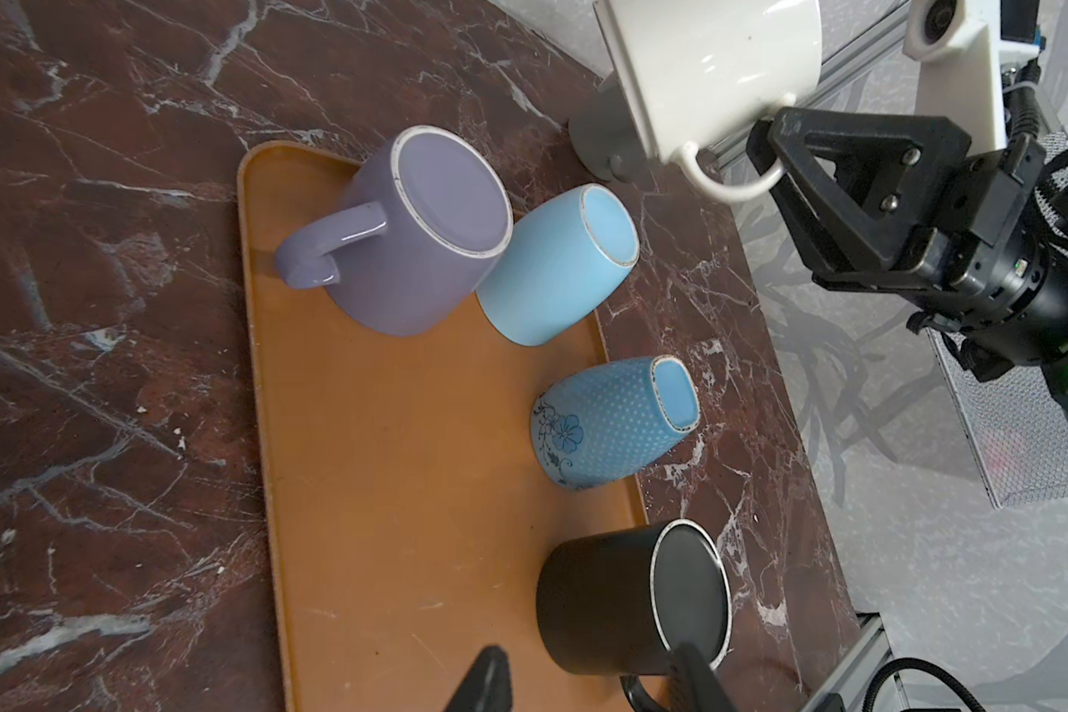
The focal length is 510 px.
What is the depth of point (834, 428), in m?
0.780
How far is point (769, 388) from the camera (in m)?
0.710
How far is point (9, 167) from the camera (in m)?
0.218
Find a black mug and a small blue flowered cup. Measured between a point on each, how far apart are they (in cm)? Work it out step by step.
Black mug: pixel (629, 587), depth ≈ 28.7 cm
Small blue flowered cup: pixel (619, 412), depth ≈ 32.8 cm
Offset in the image plane ≈ 9.1 cm
Depth offset = 32.8 − 28.7 = 4.1 cm
Straight-line distance = √(offset in the image plane² + depth offset²) = √(9.1² + 4.1²) = 10.0 cm
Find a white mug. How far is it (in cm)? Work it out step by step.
Pixel: (705, 10)
Edges: (614, 67), (819, 67)
Size in pixels = 819 − 614 = 205 px
Actual size ≈ 8.9 cm
Distance = focal length × actual size / size in pixels = 510 × 8.9 / 205 = 22.1 cm
